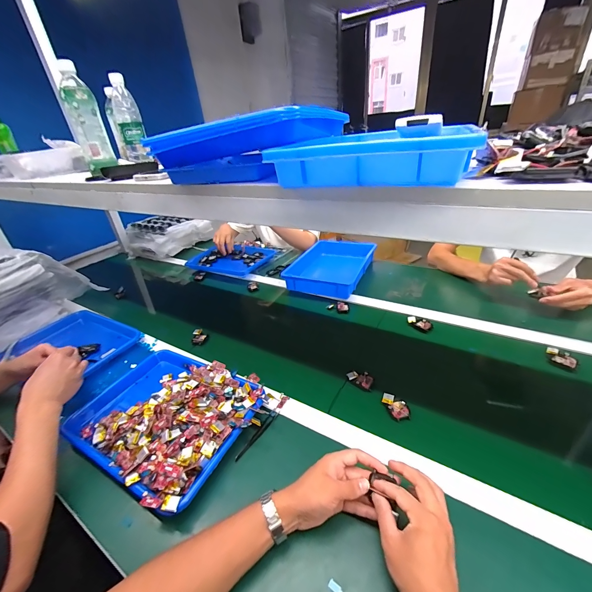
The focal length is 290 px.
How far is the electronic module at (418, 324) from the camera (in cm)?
76.5
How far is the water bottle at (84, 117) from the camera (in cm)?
63.8
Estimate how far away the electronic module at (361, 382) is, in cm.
61.6
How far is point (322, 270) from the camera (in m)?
1.042
